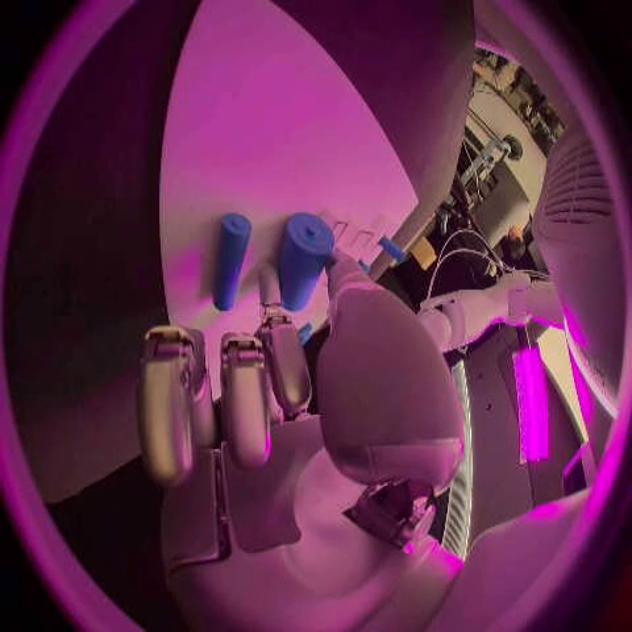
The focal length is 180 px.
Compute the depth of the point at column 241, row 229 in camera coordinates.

7.3 centimetres

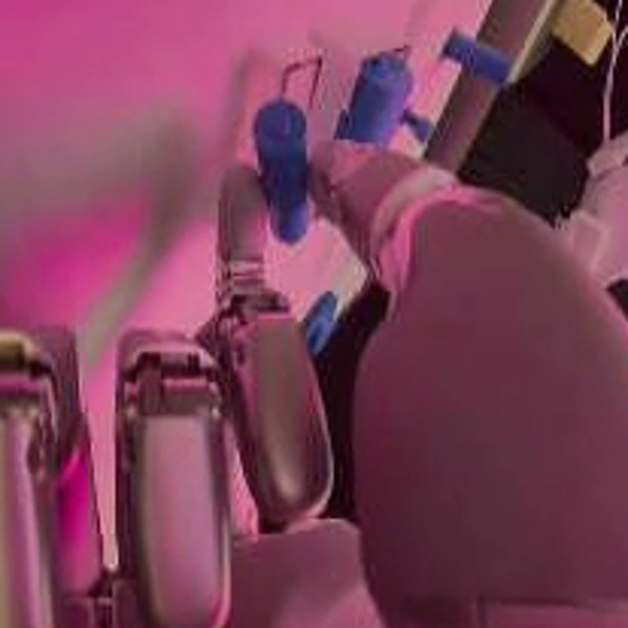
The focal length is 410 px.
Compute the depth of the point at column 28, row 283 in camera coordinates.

9.0 centimetres

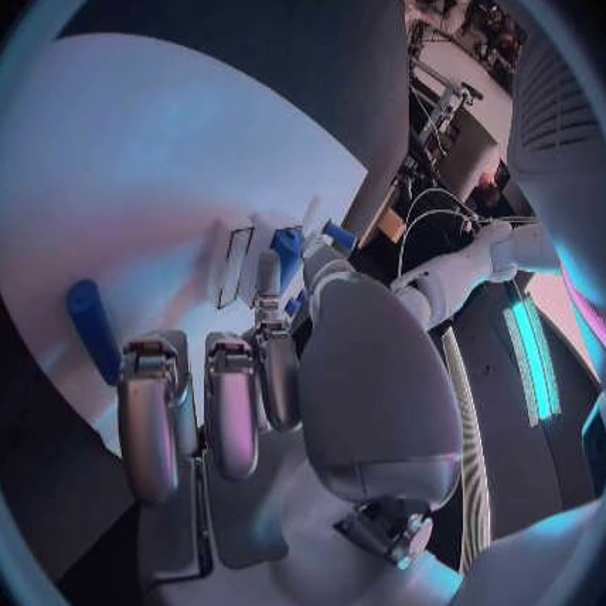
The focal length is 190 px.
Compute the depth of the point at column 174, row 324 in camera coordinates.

11.6 centimetres

